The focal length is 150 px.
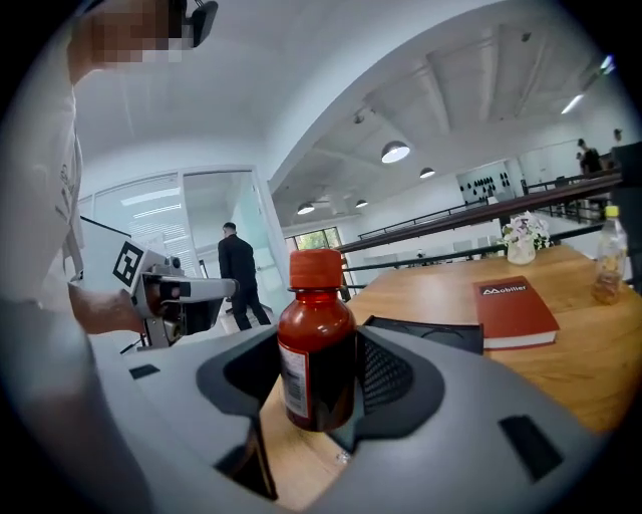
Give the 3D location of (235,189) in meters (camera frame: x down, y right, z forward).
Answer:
(-0.873, -1.206, 1.815)

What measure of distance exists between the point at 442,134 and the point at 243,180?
645.6 cm

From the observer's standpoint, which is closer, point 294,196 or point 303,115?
point 303,115

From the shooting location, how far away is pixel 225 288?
0.186 meters

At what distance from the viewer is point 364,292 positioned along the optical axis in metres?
0.730

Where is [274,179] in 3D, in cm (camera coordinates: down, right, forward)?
(-104.9, -69.7, 197.4)

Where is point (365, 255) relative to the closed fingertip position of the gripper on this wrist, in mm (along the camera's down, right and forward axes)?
(74, 2201, 7609)

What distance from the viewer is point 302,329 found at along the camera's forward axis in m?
0.091

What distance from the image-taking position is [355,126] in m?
3.037

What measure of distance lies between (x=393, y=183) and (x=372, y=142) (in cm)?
260.7

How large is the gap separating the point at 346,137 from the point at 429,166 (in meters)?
3.769

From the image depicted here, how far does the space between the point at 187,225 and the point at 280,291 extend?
145.7cm

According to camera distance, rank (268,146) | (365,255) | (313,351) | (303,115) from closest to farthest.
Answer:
(313,351), (303,115), (268,146), (365,255)

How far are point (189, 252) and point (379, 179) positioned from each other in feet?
23.313

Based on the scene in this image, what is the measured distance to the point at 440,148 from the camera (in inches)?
161.63

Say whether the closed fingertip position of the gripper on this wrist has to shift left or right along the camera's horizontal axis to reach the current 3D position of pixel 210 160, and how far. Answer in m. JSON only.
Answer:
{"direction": "left", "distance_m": 1.445}

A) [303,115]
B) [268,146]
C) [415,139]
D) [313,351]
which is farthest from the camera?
[415,139]

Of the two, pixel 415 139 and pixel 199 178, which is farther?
pixel 415 139

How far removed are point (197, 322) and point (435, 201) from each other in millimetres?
7267

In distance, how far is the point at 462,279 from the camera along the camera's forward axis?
46.5cm

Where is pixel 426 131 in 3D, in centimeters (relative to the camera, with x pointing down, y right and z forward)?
(-395.2, 334.4, 353.5)

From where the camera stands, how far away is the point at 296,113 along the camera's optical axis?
1.274m

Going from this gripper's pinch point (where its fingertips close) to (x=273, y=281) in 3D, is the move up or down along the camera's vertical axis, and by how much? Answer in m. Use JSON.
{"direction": "down", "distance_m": 0.376}

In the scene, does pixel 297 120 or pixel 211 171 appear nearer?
pixel 297 120

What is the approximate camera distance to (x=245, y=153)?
1.791 m

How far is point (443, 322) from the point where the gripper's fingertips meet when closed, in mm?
422

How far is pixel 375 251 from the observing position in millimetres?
7307
